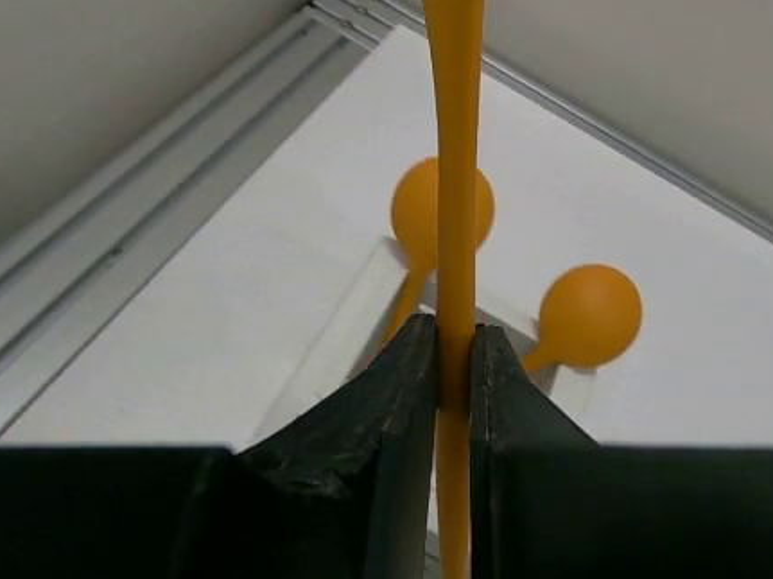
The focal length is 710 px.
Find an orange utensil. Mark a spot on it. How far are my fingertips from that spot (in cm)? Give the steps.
Where the fingertips would meet: at (453, 340), depth ≈ 14.9 cm
Orange utensil: at (592, 307), depth ≈ 27.8 cm
Ahead = object depth - fingertip depth = 27.8 - 14.9 = 12.9 cm
Right of the fingertips ≈ 4.9 cm
Down from the fingertips ≈ 0.2 cm
Distance = √(ahead² + right² + down²) = √(12.9² + 4.9² + 0.2²) = 13.8 cm
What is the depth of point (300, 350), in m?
0.392
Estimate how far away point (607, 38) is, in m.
0.621
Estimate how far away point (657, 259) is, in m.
0.560
